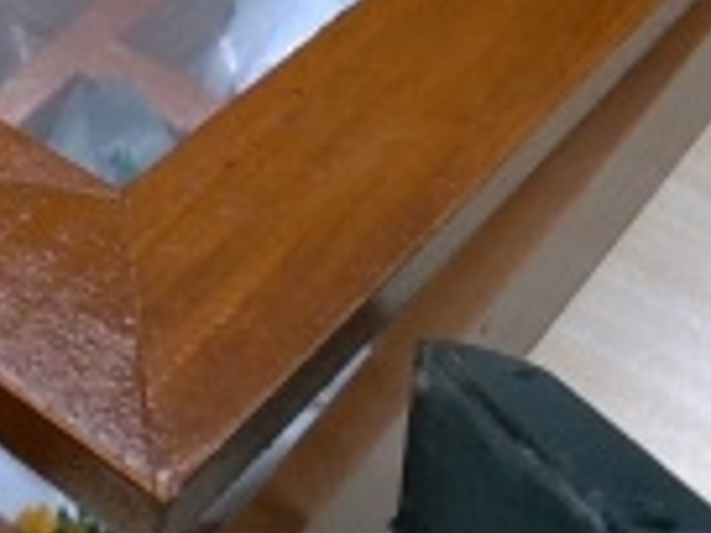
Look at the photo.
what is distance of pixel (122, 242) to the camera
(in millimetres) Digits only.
89

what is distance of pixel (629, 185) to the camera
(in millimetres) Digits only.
184

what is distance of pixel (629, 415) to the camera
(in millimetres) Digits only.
190

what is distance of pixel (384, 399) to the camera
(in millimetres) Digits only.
112

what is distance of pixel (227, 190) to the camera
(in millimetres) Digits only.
94

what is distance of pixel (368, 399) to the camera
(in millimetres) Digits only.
112

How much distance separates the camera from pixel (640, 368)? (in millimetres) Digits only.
196

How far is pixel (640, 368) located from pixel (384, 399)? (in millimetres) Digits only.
93

